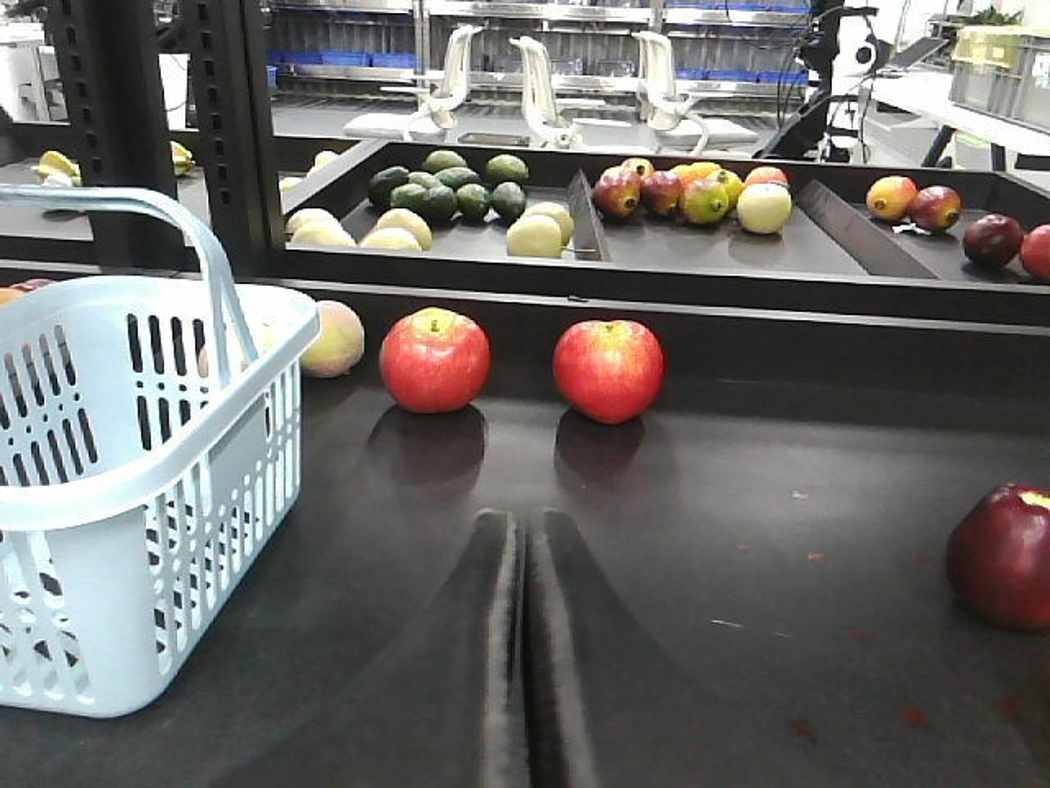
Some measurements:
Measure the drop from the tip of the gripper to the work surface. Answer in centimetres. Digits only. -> 27.2
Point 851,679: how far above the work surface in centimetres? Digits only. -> 0.0
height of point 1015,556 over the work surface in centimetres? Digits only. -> 6.2
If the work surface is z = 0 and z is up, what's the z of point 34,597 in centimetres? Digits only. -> 9.0
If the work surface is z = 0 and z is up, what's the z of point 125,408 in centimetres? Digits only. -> 5.6
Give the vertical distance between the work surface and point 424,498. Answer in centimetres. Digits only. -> 0.0
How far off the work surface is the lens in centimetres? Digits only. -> 35.0
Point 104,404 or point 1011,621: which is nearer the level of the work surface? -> point 1011,621
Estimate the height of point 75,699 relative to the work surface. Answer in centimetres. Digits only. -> 2.2
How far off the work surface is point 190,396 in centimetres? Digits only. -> 6.8
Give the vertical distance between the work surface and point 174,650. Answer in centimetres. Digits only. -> 2.9
